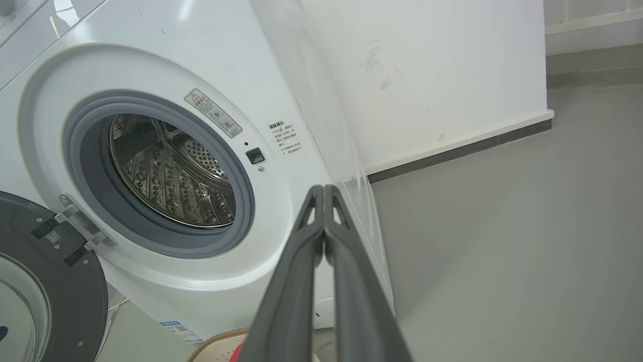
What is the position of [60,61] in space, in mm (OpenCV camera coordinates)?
(-358, -163, 321)

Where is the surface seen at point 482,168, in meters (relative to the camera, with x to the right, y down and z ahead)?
(0.572, -0.036, 0.861)

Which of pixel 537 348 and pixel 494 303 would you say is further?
pixel 494 303

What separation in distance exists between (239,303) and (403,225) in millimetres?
531

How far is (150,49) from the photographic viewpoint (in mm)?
294

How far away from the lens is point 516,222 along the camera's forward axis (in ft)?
2.09

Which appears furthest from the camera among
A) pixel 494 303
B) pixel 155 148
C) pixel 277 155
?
pixel 155 148

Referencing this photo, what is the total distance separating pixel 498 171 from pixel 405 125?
0.35 metres

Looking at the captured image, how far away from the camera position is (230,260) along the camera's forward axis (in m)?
0.52

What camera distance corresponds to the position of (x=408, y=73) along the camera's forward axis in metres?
0.86

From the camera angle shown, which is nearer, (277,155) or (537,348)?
(277,155)

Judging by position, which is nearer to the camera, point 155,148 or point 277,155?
point 277,155

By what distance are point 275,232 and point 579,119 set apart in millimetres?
1133

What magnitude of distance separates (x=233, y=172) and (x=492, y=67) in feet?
2.98

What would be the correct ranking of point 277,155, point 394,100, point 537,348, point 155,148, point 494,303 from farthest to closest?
1. point 394,100
2. point 155,148
3. point 494,303
4. point 537,348
5. point 277,155

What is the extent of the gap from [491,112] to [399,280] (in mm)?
698

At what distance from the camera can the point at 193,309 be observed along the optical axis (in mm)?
594

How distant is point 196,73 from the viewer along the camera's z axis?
30.4 cm

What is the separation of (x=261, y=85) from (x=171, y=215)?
1.532ft

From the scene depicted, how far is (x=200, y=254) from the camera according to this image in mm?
511

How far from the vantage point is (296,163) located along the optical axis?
0.36 meters

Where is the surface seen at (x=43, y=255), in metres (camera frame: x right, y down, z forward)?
(-0.497, 0.139, 0.419)

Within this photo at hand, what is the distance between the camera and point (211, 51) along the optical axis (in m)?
0.29
